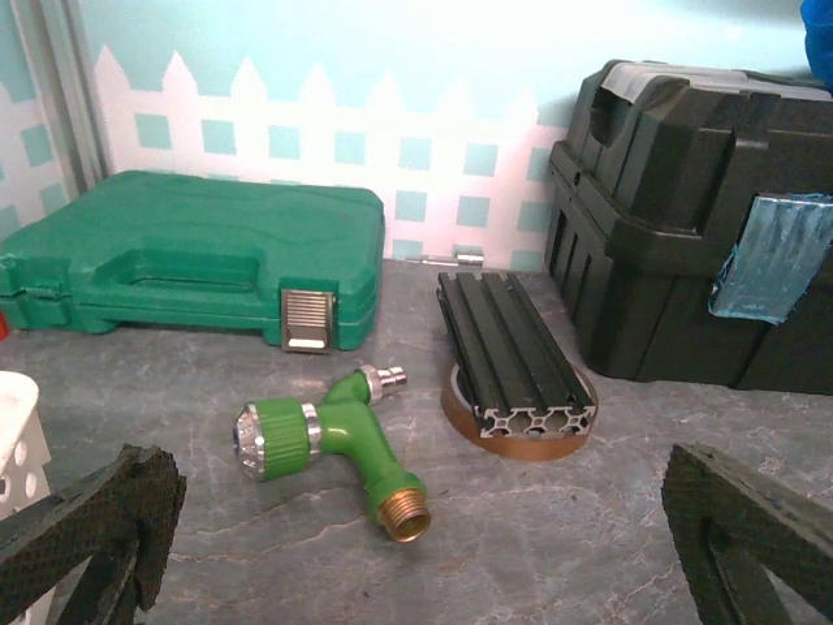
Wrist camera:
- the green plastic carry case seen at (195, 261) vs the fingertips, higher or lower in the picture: higher
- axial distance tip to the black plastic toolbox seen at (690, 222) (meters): 0.21
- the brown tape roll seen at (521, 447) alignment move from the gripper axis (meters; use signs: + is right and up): (0.05, -0.11)
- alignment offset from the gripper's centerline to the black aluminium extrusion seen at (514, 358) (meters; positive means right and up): (0.05, -0.08)
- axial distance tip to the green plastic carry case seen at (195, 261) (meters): 0.26
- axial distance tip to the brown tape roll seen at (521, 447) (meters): 0.15
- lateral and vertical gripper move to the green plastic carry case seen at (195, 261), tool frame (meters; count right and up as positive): (-0.16, -0.04)
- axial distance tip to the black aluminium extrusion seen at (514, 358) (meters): 0.19
